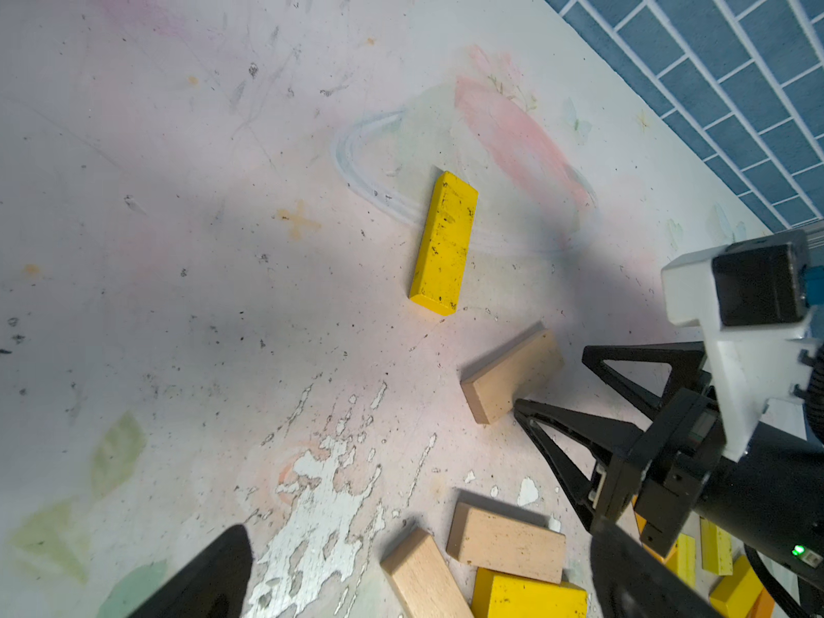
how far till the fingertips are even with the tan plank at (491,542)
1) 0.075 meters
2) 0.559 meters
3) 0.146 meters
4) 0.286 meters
1) 0.075 meters
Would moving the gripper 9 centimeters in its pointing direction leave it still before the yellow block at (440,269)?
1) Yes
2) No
1) Yes
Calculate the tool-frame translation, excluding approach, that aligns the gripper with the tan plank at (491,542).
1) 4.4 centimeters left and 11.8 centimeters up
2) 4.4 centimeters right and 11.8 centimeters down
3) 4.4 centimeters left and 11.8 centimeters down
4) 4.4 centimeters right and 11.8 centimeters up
2) 4.4 centimeters right and 11.8 centimeters down
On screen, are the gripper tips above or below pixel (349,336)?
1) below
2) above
1) below
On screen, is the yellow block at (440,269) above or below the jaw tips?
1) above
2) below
1) above
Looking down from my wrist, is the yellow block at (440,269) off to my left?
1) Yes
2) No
2) No
